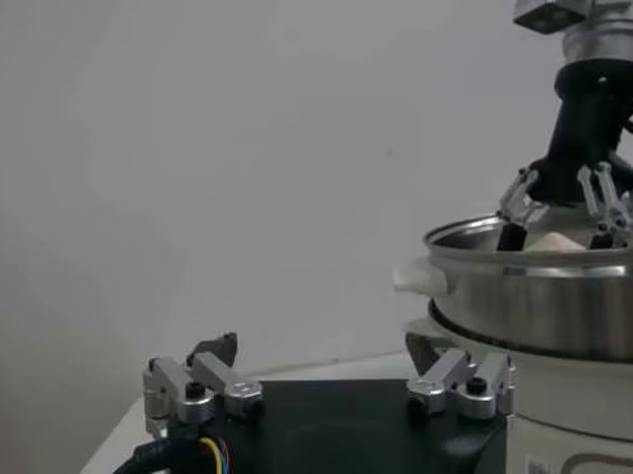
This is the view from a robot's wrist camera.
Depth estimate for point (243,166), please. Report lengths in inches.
26.0

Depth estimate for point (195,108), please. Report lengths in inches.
25.5

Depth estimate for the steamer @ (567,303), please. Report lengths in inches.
10.8

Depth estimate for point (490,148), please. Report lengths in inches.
26.3

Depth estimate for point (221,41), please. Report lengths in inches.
25.1

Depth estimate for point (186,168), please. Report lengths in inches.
26.0

